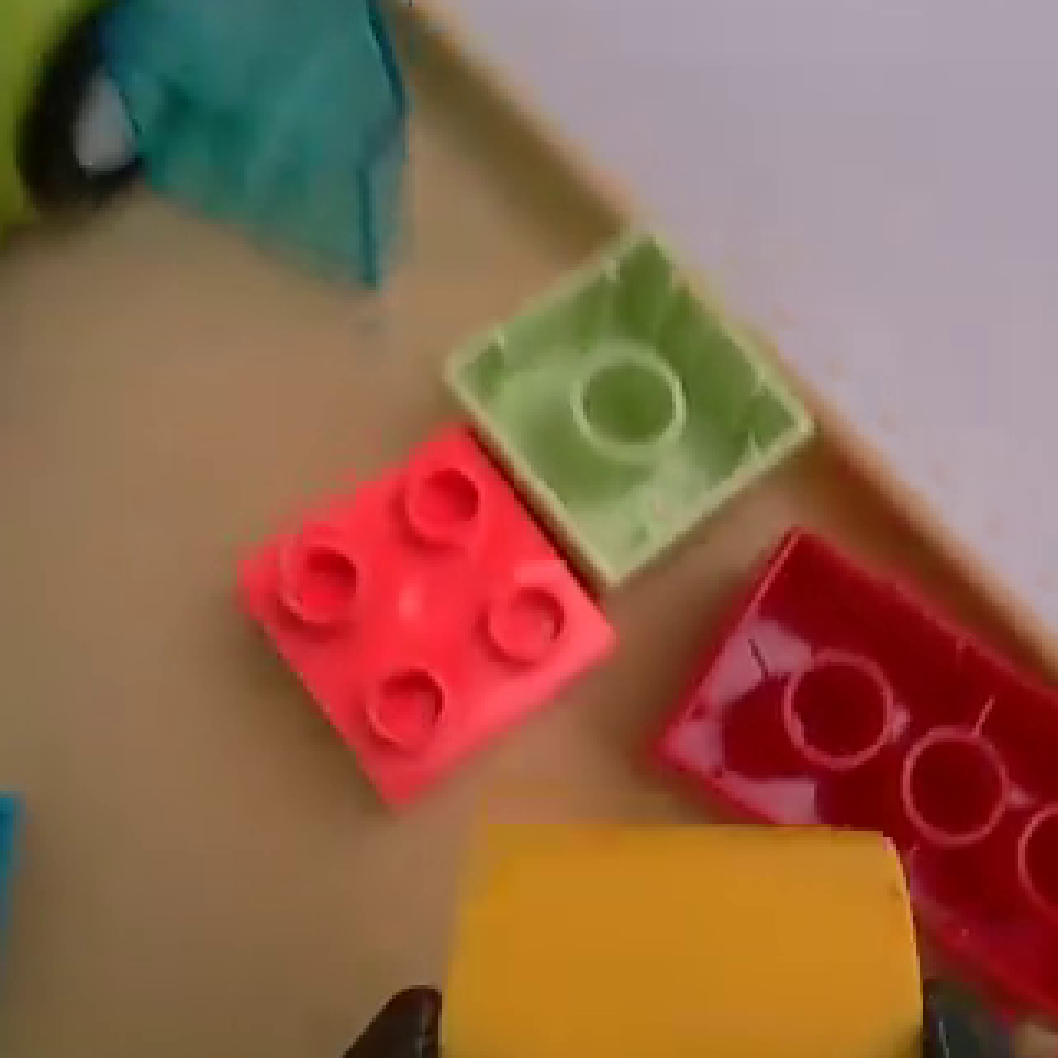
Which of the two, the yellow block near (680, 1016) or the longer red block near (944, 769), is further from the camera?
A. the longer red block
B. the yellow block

A.

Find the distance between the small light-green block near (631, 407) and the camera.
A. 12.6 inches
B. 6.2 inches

B.

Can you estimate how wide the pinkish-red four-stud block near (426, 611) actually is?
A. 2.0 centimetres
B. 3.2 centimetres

B.

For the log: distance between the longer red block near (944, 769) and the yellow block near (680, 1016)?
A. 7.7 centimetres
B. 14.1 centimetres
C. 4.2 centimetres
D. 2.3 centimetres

A.

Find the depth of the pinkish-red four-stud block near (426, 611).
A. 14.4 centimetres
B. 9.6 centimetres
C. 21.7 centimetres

A.

